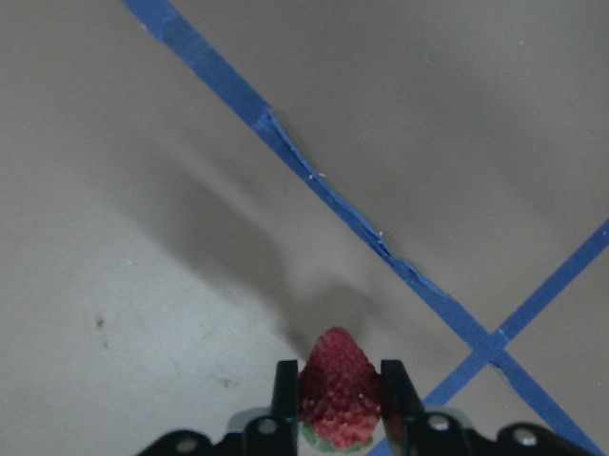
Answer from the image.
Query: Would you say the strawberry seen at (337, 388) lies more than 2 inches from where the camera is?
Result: yep
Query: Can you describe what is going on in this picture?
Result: A black gripper is holding a red strawberry at the bottom of the view, with its green leaves toward the lower edge. Behind it is a plain greyish surface with strips of blue tape that cross on the right. A soft shadow falls on the surface to the left of the tape.
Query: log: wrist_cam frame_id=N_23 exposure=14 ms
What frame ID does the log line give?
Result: The frame ID is N_23.
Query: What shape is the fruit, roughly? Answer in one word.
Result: Conical
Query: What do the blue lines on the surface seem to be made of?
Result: They seem to be made of adhesive tape.
